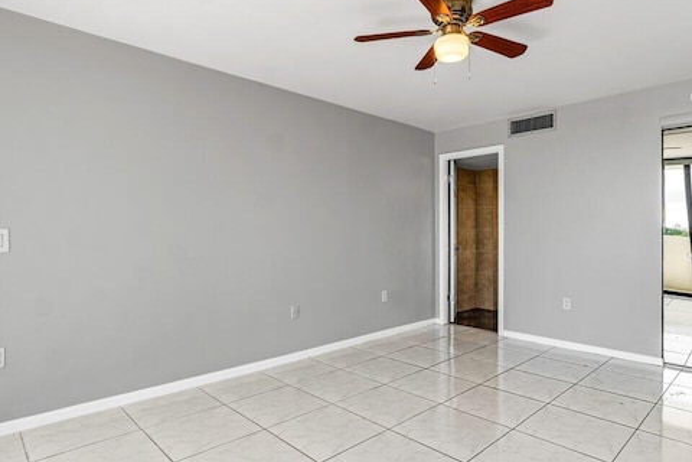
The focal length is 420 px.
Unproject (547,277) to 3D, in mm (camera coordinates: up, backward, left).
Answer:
(-518, -4523, -2221)

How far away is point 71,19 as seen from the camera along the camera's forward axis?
9.35 ft

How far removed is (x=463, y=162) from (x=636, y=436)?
4158 millimetres

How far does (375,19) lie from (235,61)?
50.0 inches

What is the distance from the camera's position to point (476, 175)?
6606 mm

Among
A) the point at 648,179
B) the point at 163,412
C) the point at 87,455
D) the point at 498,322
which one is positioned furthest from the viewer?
the point at 498,322

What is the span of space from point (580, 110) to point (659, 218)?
52.1 inches

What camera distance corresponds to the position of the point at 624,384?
130 inches

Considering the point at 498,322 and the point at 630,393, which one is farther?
the point at 498,322

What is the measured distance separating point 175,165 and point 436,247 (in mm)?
3437

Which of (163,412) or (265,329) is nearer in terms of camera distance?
(163,412)

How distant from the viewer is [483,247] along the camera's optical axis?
6.62 metres

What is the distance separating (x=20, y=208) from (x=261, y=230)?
1.70 metres

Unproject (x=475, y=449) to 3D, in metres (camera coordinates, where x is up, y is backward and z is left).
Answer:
(-1.25, -2.36, -0.74)

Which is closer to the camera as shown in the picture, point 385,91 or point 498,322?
point 385,91

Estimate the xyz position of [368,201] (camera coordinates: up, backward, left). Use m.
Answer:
(0.33, -4.80, -0.26)

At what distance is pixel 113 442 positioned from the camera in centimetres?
258

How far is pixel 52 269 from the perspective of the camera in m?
2.87

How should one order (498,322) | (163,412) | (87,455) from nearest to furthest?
(87,455), (163,412), (498,322)

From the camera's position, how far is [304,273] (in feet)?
13.8

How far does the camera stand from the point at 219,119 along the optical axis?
365 centimetres

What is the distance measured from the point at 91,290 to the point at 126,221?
0.53m

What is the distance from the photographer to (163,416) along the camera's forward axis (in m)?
2.92
